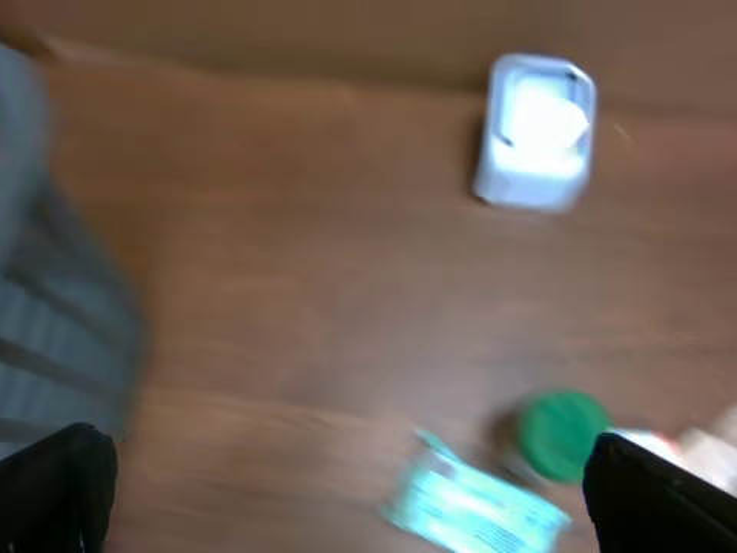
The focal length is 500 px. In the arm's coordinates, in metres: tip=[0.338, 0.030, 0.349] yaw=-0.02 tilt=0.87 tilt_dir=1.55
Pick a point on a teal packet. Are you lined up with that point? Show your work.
Teal packet: at (476, 507)
Going straight down, the gripper lands at: (340, 487)
Error right in the picture ≈ 0.114 m
Error up in the picture ≈ -0.016 m
Picture right, in the arm's axes = (cos(yaw), sin(yaw)) = (cos(-0.02), sin(-0.02)) = (1.000, -0.020)
Picture up, in the arm's axes = (-sin(yaw), cos(yaw)) = (0.020, 1.000)
Move = error right × picture right + error up × picture up = 0.114 × (1.000, -0.020) + (-0.016) × (0.020, 1.000) = (0.114, -0.018) m
New position = tip + move = (0.338, 0.030) + (0.114, -0.018) = (0.452, 0.012) m
Distance to move = √(0.114² + (-0.018)²) = 0.115 m
Lined up (within 0.02 m)? 0.115 ≥ 0.02, so no
